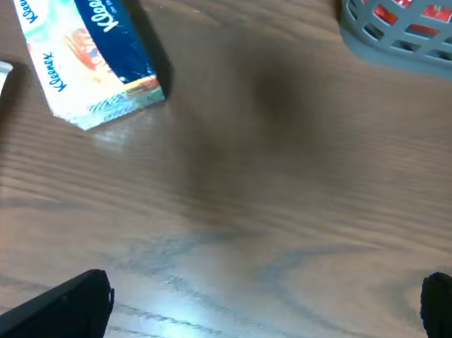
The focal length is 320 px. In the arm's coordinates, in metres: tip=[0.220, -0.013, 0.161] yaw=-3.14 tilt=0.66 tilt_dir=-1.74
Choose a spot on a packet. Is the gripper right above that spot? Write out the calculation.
Packet: pixel (97, 75)
Where the gripper would land: (234, 255)
Offset right in the picture: about -0.102 m
Offset up in the picture: about 0.124 m
Picture right, in the arm's axes = (cos(yaw), sin(yaw)) = (cos(-3.14), sin(-3.14)) = (-1.000, -0.002)
Picture up, in the arm's axes = (-sin(yaw), cos(yaw)) = (0.002, -1.000)
Move = offset right * picture right + offset up * picture up = -0.102 * (-1.000, -0.002) + 0.124 * (0.002, -1.000) = (0.102, -0.124) m
Goal = tip + move = (0.220, -0.013) + (0.102, -0.124) = (0.322, -0.137) m
Length of the move = sqrt(0.102^2 + (-0.124)^2) = 0.161 m
Lined up (within 0.02 m)? 0.161 >= 0.02, so no
